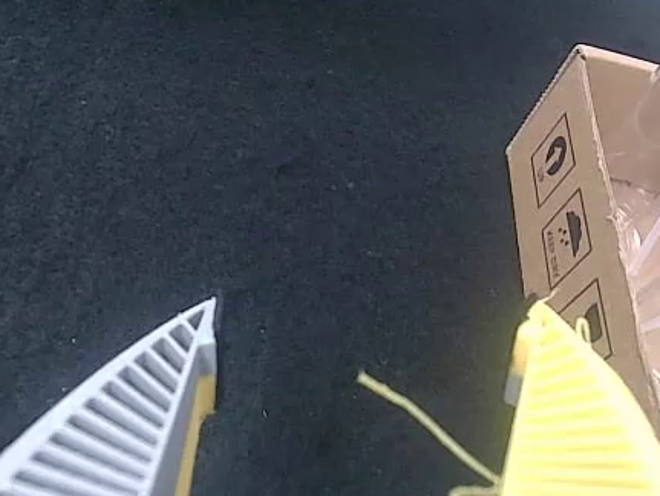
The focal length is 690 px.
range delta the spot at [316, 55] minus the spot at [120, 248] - 7.2 centimetres
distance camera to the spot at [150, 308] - 19.8 centimetres
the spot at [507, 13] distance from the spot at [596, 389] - 26.4 centimetres
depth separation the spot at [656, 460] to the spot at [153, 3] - 18.2 centimetres
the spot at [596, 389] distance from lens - 10.6 centimetres
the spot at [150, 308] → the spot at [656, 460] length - 14.1 centimetres
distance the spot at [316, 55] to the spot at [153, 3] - 6.8 centimetres
